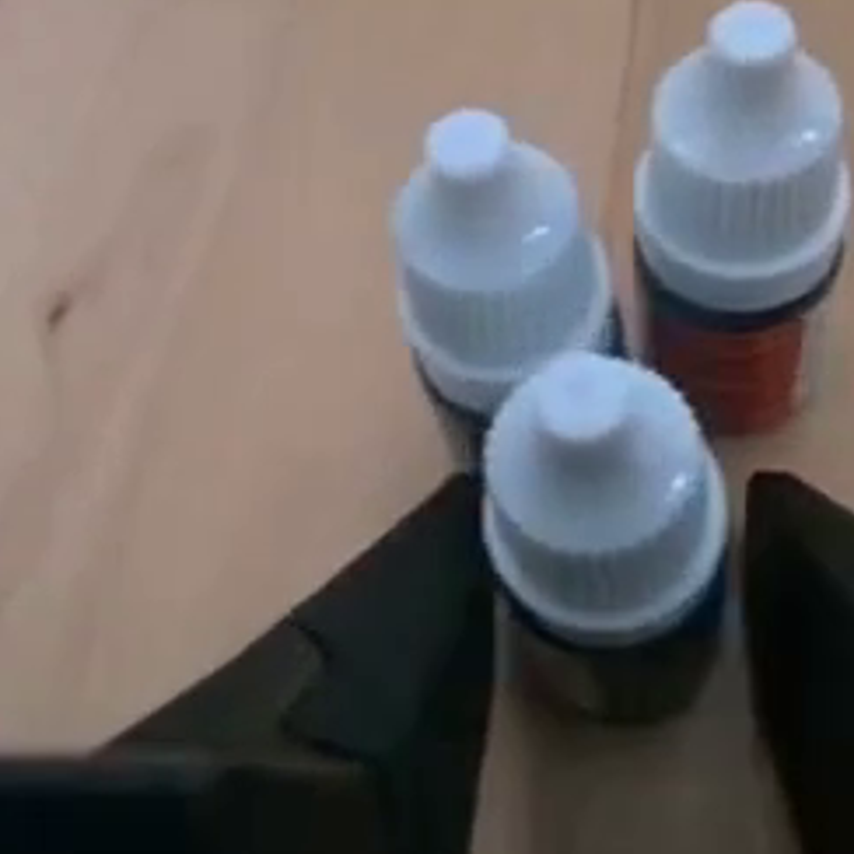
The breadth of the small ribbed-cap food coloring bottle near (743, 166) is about 1.6 cm.
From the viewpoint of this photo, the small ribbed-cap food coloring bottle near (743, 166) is 8.1 cm away.
